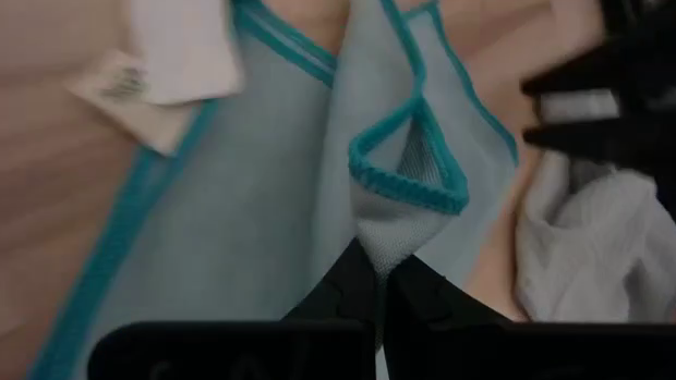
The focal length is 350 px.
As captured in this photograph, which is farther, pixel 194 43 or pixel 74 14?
pixel 194 43

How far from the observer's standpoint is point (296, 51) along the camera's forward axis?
16.9 cm

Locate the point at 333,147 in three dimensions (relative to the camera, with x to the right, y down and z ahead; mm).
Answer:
(-2, -21, 173)

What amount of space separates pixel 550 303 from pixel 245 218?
0.797 ft

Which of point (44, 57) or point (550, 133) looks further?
point (550, 133)

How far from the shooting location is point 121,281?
0.124 meters

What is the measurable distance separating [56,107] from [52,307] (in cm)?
6.6

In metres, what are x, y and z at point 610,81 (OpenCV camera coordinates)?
(0.137, -0.055, 0.175)

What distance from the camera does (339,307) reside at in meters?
0.063

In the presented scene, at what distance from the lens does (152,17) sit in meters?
0.135

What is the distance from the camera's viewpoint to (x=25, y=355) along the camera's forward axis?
109mm

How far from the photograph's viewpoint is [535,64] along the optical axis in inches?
11.72

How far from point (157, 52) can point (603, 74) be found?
0.671 feet

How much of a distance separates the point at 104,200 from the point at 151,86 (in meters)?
0.046

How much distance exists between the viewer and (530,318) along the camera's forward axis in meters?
0.267

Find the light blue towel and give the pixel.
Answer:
(265, 244)

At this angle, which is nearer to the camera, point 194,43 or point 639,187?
point 194,43

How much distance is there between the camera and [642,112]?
14.6 centimetres
